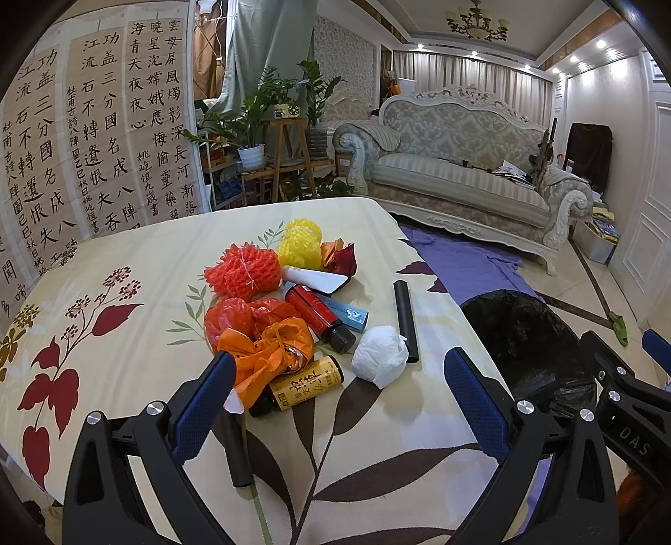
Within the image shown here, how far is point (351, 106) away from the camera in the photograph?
319.6 cm

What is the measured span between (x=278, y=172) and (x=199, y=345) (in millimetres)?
1312

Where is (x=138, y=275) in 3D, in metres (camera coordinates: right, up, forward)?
(-0.294, 0.010, 0.294)

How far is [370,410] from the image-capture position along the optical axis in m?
0.17

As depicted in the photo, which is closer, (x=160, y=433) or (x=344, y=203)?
(x=160, y=433)

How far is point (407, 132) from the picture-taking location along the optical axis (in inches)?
75.50

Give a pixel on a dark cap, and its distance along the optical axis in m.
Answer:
[342, 339], 0.200 m

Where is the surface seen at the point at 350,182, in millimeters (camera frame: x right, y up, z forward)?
(86, 723, 1762)

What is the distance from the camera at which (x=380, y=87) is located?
12.775ft

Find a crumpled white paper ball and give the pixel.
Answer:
(379, 356)

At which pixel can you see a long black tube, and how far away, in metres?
(405, 320), 0.225 metres

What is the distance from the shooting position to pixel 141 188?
0.80 m

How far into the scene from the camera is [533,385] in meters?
0.32

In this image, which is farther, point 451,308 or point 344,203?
point 344,203

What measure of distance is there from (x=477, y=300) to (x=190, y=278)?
41.0 centimetres

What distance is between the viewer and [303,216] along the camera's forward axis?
428 millimetres

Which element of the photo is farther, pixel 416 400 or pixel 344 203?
pixel 344 203

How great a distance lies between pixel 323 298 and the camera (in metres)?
0.24

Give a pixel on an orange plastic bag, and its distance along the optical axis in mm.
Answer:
[268,352], 158 mm

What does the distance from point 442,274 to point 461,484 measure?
1.31 metres

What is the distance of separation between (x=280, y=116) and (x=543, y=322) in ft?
4.82
